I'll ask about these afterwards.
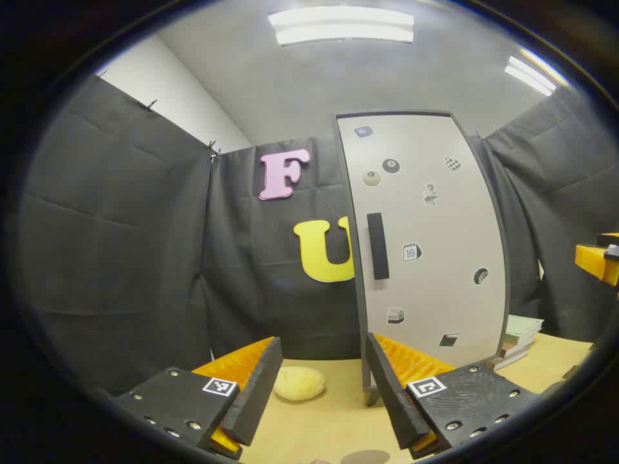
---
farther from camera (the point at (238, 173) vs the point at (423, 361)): the point at (238, 173)
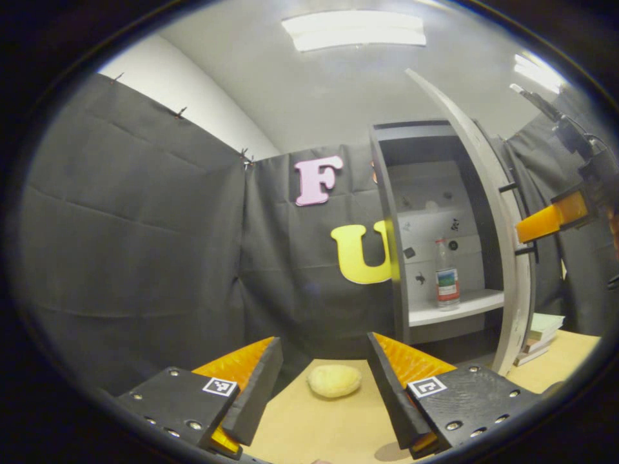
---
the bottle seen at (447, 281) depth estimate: 18 inches
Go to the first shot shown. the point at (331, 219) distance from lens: 39 inches
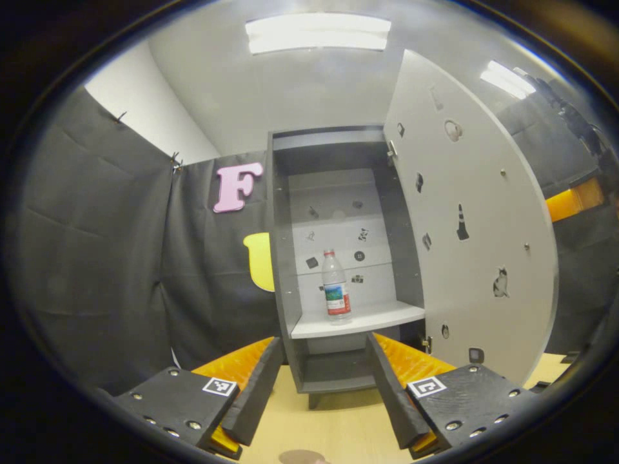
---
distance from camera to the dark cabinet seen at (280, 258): 21 inches
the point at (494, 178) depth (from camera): 7 inches
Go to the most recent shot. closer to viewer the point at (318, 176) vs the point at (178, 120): the point at (318, 176)
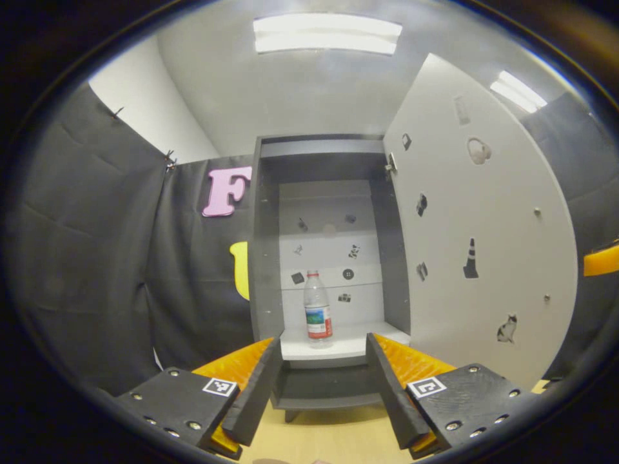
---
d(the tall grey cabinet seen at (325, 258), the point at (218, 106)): 91 inches
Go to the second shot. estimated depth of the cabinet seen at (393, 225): 19 inches
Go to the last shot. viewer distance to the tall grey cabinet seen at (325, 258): 29 inches
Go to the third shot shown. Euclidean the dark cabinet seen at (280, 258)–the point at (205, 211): 31 inches
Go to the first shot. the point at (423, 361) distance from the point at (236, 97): 105 inches
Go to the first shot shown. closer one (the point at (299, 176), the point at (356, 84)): the point at (299, 176)
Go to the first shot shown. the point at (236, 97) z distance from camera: 70 inches
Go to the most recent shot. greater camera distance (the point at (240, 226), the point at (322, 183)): the point at (240, 226)
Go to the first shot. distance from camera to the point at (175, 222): 35 inches
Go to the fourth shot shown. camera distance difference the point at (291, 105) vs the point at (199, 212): 34 inches
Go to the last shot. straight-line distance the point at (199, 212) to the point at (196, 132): 69 inches
